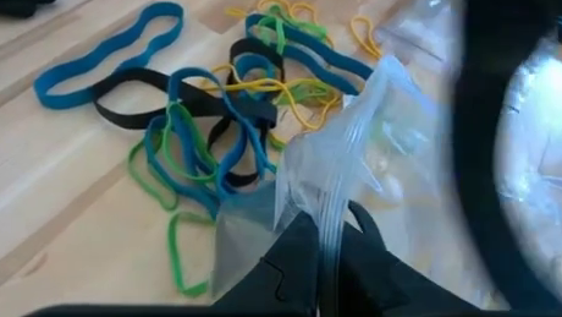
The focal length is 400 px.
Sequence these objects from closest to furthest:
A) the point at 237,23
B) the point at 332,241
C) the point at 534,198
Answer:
the point at 332,241 → the point at 534,198 → the point at 237,23

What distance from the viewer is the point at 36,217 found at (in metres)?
0.258

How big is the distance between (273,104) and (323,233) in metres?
0.239

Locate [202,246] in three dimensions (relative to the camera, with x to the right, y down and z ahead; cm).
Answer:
(-5.4, 6.0, 26.7)

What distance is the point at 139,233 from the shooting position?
0.867 ft

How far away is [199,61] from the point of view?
1.198 feet

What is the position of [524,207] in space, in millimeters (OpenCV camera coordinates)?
(203, 41, 333)

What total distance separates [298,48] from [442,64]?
157 mm

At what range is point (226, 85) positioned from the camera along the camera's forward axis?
0.338 metres

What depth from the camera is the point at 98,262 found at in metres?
0.249

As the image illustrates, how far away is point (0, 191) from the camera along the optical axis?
0.263m

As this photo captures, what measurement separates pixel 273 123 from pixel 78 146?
15.0 cm

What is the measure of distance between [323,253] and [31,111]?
1.002 ft

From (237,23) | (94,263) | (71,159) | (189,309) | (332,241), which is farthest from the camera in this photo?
(237,23)

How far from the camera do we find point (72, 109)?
31.1cm

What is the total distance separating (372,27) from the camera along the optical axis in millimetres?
439

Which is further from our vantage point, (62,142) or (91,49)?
(91,49)

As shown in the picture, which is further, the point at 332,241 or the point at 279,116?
the point at 279,116

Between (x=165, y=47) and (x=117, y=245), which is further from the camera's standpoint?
(x=165, y=47)

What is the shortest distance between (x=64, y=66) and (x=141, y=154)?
0.343 ft

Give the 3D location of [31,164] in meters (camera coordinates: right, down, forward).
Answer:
(-0.181, 0.004, 0.278)

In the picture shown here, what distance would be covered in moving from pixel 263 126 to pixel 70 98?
0.506 ft

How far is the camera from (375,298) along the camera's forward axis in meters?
0.061
